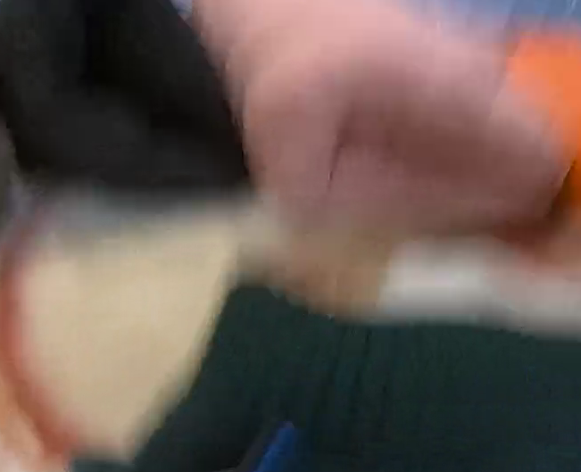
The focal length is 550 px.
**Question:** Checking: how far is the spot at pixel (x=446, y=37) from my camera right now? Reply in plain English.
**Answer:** In camera coordinates, the spot at pixel (x=446, y=37) has a depth of 325mm.

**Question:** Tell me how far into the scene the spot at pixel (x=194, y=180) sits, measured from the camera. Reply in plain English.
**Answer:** Seen from the camera, the spot at pixel (x=194, y=180) lies at a depth of 304mm.

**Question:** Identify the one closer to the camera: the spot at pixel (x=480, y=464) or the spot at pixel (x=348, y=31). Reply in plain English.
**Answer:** Looking at the spot at pixel (x=480, y=464) and the spot at pixel (x=348, y=31), what sits nearer the lens is the spot at pixel (x=480, y=464).

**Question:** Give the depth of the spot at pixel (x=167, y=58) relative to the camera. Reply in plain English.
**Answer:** Relative to the camera, the spot at pixel (x=167, y=58) sits at a depth of 298mm.

